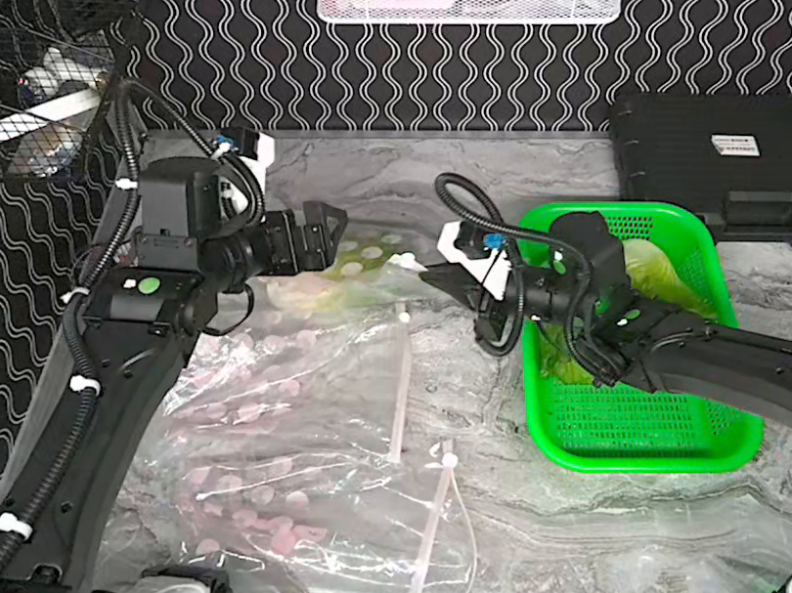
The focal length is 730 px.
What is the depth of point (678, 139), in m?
1.119
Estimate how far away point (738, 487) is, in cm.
86.7
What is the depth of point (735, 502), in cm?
85.4
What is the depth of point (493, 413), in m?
0.926
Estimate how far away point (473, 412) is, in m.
0.921
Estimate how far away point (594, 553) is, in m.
0.821
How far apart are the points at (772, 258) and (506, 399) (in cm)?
45.5
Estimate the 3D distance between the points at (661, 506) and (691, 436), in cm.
9.7
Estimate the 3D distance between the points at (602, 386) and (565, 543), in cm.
26.4
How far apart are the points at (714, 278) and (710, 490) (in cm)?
26.0
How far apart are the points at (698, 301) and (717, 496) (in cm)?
23.1
